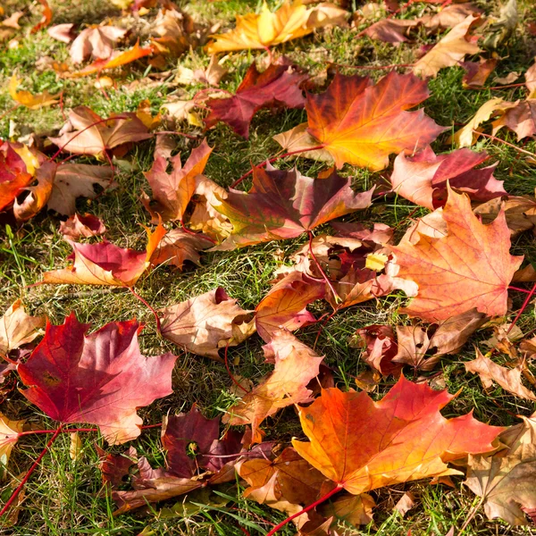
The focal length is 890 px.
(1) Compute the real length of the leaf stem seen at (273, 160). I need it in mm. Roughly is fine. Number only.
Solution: 89
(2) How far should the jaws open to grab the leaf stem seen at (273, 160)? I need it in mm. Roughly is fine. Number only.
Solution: 3
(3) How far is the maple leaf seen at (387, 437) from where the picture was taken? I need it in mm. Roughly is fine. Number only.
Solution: 586
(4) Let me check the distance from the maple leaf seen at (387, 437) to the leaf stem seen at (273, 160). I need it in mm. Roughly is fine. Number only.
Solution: 331
